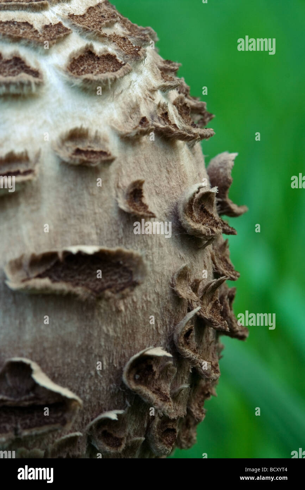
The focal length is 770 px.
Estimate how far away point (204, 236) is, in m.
0.11
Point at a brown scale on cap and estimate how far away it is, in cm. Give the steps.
Location: (77, 272)
Edge pixels: (7, 274), (144, 270)
Apparent span = √((144 − 7)² + (274 − 270)²) = 137 px
Actual span ≈ 1.8 cm
Distance from the camera = focal length × actual span ÷ apparent span = 770 × 1.8 ÷ 137 = 10.1 cm
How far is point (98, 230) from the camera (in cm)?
10.4
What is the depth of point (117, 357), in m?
0.11
